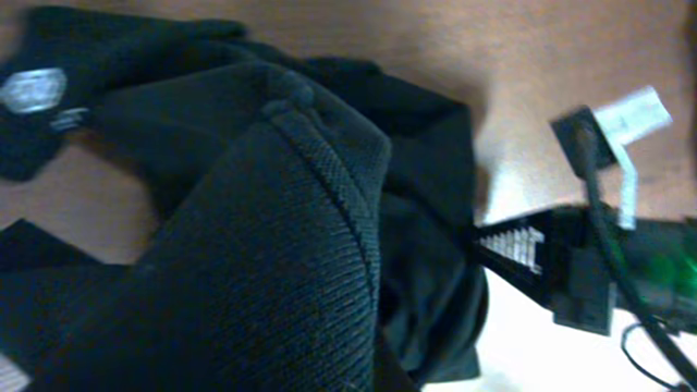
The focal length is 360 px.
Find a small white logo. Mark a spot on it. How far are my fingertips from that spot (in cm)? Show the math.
Where the fingertips would meet: pixel (345, 321), depth ~ 9.5 cm
Small white logo: pixel (33, 90), depth ~ 16.6 cm
Ahead = object depth - fingertip depth = 16.6 - 9.5 = 7.1 cm
Right of the fingertips ~ -14.9 cm
Down from the fingertips ~ -8.4 cm
Straight-line distance = sqrt(ahead**2 + right**2 + down**2) = sqrt(7.1**2 + (-14.9)**2 + (-8.4)**2) = 18.5 cm
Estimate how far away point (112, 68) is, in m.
0.178
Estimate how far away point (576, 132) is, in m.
0.212
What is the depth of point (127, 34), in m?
0.179
